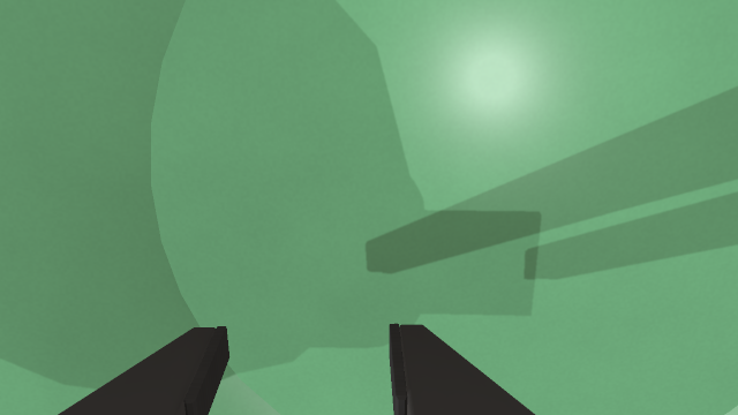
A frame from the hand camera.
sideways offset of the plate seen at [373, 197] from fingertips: Right: 11mm
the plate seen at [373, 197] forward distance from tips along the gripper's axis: 13mm
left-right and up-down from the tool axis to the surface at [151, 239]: Left: 31mm, up: 13mm
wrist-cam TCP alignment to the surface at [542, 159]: Right: 41mm, up: 29mm
